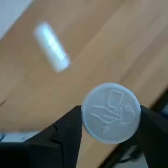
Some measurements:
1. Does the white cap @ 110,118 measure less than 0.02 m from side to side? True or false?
False.
